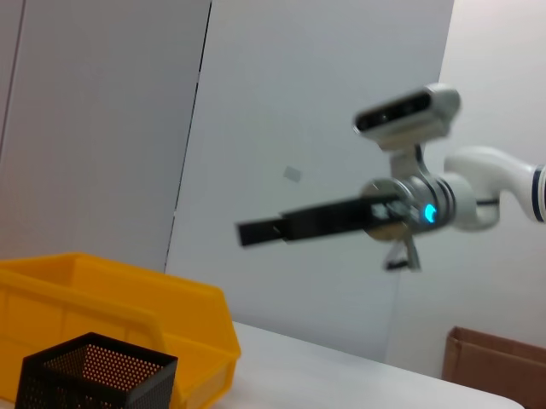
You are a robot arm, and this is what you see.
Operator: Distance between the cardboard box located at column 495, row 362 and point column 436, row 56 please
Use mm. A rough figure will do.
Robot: about 1923 millimeters
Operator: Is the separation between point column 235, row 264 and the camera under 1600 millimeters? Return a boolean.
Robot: true
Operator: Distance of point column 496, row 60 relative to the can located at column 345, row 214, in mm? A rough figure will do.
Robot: I don't see the can anywhere in the frame.
